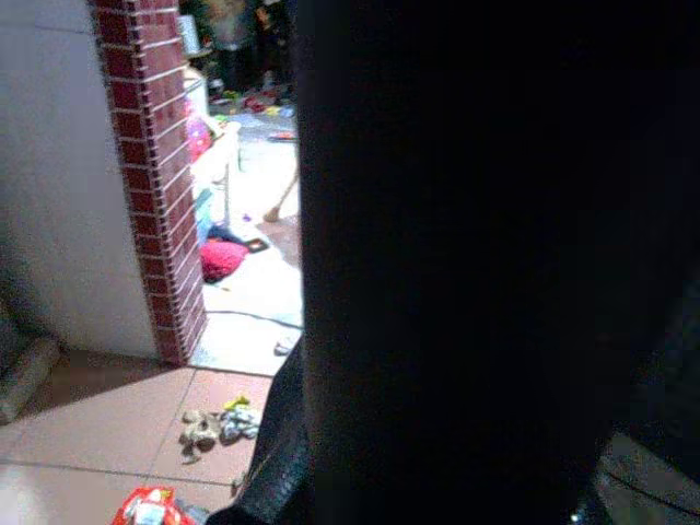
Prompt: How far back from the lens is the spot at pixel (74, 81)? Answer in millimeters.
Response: Depth: 727 mm.

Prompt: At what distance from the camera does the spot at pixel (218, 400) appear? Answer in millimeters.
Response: The camera is 1023 mm from the spot at pixel (218, 400).

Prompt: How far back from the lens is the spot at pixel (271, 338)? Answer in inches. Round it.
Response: Close to 47 in.

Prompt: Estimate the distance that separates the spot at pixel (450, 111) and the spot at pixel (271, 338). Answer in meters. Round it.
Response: approx 1.19 m

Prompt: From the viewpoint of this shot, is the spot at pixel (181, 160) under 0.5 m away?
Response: No

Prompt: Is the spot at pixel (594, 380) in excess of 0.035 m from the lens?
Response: Yes

